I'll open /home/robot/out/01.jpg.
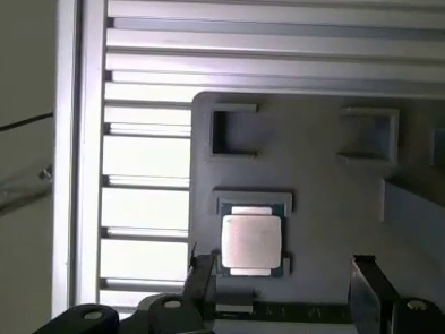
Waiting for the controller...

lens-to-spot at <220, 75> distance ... 33 cm
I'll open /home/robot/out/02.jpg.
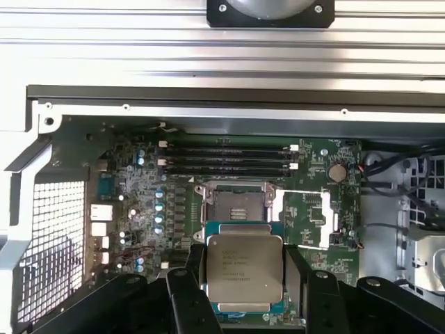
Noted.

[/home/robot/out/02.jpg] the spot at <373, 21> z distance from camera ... 17 cm
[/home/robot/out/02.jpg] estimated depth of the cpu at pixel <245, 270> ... 15 cm
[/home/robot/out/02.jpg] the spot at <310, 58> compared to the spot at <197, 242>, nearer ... the spot at <310, 58>
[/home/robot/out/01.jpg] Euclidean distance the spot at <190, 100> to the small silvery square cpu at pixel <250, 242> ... 11 cm
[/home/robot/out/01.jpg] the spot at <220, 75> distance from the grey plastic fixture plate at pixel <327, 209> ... 13 cm
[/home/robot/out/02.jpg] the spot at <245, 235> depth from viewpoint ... 16 cm
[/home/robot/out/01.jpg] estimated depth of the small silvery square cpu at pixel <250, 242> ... 32 cm
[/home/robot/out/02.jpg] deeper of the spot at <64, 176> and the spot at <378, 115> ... the spot at <64, 176>
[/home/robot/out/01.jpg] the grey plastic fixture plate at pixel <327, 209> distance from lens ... 33 cm
